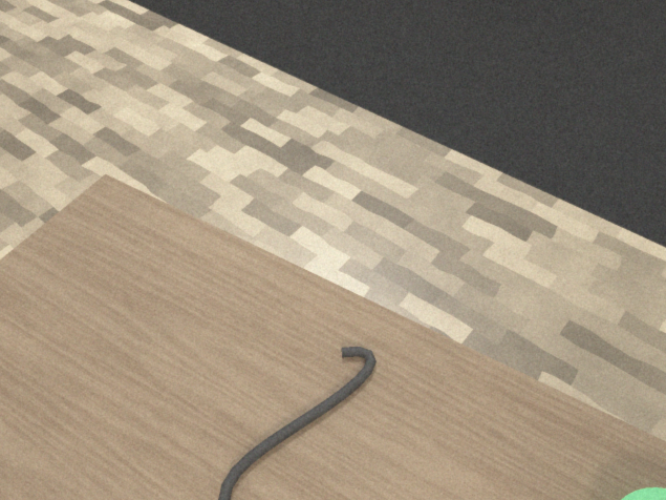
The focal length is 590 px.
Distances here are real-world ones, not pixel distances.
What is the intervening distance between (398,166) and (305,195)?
85mm

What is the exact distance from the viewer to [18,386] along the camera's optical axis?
1.246 feet

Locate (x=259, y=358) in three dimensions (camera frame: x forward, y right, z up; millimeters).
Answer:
(389, -48, -71)

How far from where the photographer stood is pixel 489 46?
176.0 cm

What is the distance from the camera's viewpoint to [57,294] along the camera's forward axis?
16.77 inches

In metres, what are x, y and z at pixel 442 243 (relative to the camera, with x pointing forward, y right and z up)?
(0.450, 0.083, 0.005)

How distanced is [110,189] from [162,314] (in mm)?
142

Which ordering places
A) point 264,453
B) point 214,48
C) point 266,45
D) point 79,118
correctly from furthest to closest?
1. point 266,45
2. point 214,48
3. point 79,118
4. point 264,453

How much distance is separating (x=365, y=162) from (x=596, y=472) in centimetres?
29.2

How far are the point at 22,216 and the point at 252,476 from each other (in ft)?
0.956

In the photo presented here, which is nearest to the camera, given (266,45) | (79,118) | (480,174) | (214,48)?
(480,174)

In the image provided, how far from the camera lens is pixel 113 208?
480mm

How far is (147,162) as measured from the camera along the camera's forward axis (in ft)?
1.694

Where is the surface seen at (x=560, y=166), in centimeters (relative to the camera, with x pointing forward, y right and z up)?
(141.9, 54.6, 20.0)

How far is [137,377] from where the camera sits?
15.03 inches

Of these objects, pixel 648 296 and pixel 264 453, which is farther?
pixel 648 296

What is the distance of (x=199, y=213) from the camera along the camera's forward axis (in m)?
0.475

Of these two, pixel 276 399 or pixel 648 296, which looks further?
pixel 648 296

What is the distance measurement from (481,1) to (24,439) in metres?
1.947

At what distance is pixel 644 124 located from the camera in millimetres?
1513

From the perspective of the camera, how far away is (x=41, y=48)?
0.638 m

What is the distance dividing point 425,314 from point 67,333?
245 millimetres
